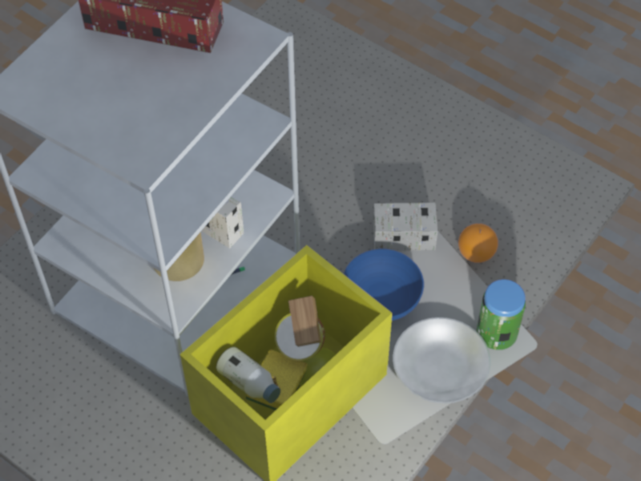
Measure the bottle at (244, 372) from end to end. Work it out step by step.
Real span ≈ 11.9 cm
Endpoints: (222, 356), (277, 397)
Span in pixels = √((277 − 222)² + (397 − 356)²) = 69 px
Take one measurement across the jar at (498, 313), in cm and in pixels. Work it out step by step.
Real span ≈ 7.5 cm
Endpoints: (480, 310), (521, 318)
Span in pixels = √((521 − 480)² + (318 − 310)²) = 42 px
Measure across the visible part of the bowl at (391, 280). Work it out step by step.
Real span ≈ 14.5 cm
Endpoints: (363, 252), (417, 305)
Span in pixels = √((417 − 363)² + (305 − 252)²) = 76 px
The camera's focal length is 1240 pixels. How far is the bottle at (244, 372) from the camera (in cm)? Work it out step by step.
Depth = focal length × real span / span in pixels = 1240 × 11.9 / 69 = 213.9 cm
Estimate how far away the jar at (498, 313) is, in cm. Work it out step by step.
Depth = focal length × real span / span in pixels = 1240 × 7.5 / 42 = 221.4 cm
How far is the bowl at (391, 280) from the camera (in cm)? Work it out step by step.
Depth = focal length × real span / span in pixels = 1240 × 14.5 / 76 = 236.6 cm
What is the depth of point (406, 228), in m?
2.36
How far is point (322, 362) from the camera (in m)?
2.18
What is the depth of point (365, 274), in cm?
236.8
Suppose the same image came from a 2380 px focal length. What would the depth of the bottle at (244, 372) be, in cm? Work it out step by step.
Depth = focal length × real span / span in pixels = 2380 × 11.9 / 69 = 410.5 cm
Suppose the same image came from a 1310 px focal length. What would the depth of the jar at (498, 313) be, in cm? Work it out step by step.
Depth = focal length × real span / span in pixels = 1310 × 7.5 / 42 = 233.9 cm
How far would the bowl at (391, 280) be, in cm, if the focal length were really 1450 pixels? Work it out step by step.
Depth = focal length × real span / span in pixels = 1450 × 14.5 / 76 = 276.6 cm
